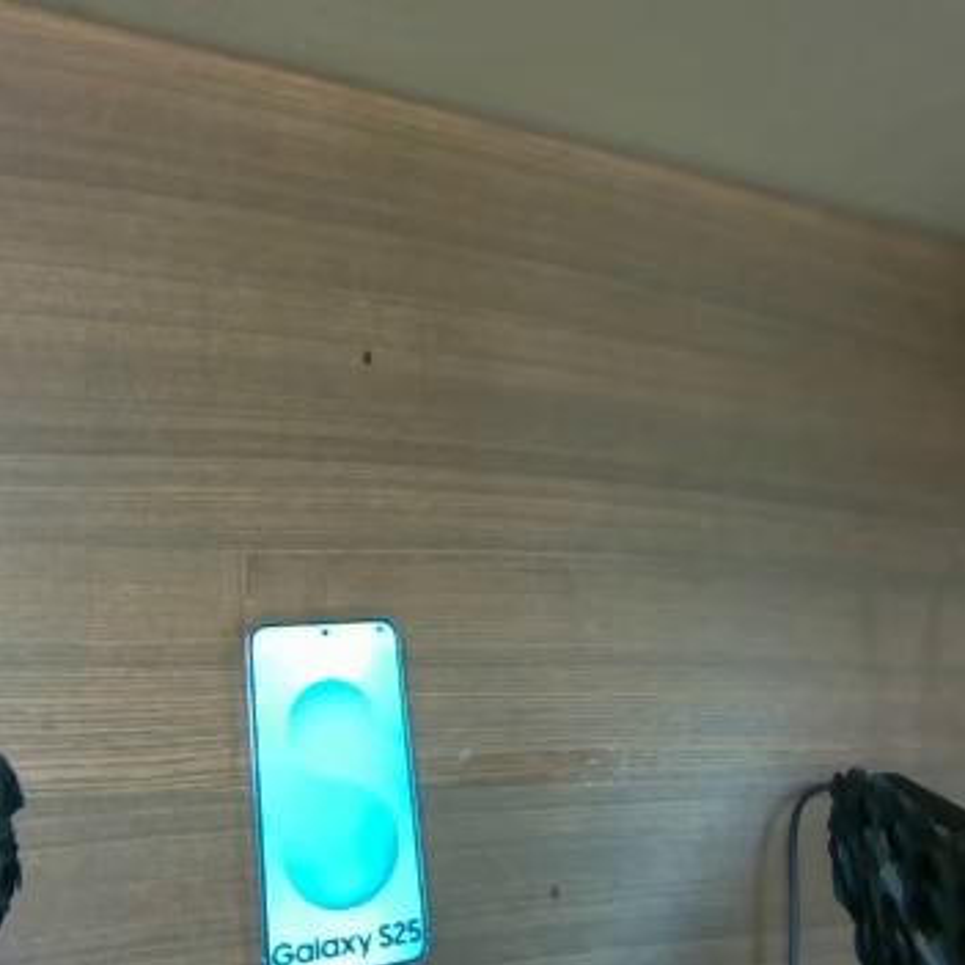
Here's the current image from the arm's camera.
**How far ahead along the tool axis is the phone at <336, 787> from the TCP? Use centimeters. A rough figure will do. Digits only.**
22

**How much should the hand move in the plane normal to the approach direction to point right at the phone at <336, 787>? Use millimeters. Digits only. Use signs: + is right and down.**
(-43, 206)

